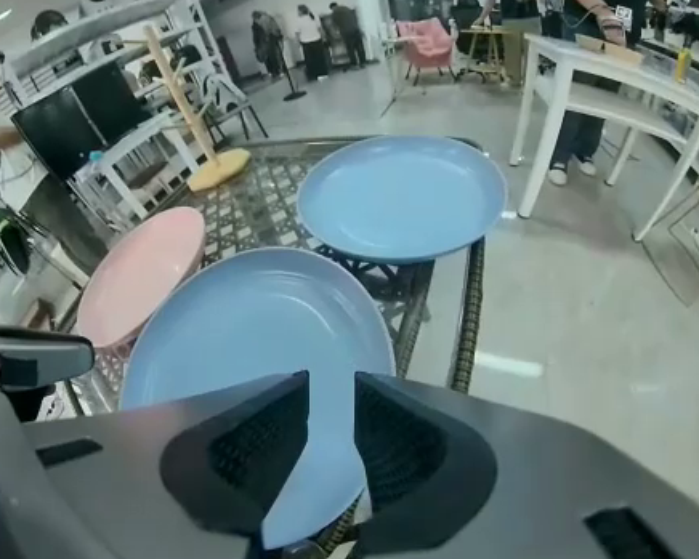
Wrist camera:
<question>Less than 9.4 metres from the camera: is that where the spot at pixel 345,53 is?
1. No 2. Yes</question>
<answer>2. Yes</answer>
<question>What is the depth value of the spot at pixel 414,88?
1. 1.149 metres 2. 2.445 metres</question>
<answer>2. 2.445 metres</answer>
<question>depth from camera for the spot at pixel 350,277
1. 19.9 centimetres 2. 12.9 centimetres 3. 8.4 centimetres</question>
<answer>1. 19.9 centimetres</answer>
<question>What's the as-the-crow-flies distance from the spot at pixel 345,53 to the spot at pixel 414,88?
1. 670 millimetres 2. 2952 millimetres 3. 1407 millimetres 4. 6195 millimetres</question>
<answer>2. 2952 millimetres</answer>
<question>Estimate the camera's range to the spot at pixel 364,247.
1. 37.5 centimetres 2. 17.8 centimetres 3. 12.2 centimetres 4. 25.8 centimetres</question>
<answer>4. 25.8 centimetres</answer>
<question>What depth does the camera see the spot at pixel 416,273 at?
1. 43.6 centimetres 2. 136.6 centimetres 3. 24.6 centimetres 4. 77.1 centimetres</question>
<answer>3. 24.6 centimetres</answer>
